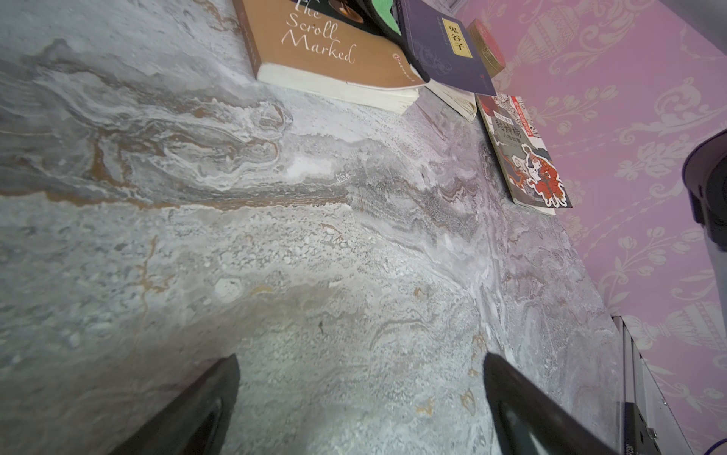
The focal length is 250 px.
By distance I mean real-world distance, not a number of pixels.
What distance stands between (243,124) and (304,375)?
0.12m

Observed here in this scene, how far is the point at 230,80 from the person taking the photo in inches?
5.74

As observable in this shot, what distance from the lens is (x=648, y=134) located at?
43.4 cm

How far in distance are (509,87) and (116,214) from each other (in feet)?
2.24

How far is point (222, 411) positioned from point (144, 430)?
2.7 centimetres

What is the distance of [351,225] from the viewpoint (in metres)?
0.16

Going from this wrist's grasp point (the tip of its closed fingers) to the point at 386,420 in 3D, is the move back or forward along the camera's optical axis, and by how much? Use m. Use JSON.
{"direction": "forward", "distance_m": 0.035}

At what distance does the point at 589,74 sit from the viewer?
1.540ft

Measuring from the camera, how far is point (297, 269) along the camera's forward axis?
5.13 inches

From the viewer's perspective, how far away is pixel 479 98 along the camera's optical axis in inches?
16.27

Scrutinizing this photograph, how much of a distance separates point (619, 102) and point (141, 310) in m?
0.69

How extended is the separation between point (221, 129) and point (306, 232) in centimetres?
6.6

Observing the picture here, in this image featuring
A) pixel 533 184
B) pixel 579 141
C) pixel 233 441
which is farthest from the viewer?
pixel 579 141

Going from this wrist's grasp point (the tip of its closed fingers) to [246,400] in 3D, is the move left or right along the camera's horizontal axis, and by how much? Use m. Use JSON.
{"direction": "left", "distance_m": 0.044}

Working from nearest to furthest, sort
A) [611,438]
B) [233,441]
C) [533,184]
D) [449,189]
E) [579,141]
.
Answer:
[233,441], [449,189], [611,438], [533,184], [579,141]

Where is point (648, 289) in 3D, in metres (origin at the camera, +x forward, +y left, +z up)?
(0.471, -0.533, -0.113)

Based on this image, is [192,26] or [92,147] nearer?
[92,147]

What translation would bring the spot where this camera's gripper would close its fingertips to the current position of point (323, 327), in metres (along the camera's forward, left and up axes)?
(0.033, 0.019, 0.002)

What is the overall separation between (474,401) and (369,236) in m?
0.13

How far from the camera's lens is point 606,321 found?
433 millimetres

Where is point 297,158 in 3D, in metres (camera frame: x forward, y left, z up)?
(0.156, 0.039, 0.037)

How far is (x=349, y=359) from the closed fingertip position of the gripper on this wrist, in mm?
38

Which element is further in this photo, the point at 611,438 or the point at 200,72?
the point at 611,438

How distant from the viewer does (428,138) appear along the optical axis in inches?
10.68

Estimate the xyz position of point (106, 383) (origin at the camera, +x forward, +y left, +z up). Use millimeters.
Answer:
(79, 79, -47)

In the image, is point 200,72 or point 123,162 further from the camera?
point 200,72

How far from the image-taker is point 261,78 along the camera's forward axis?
6.25 inches
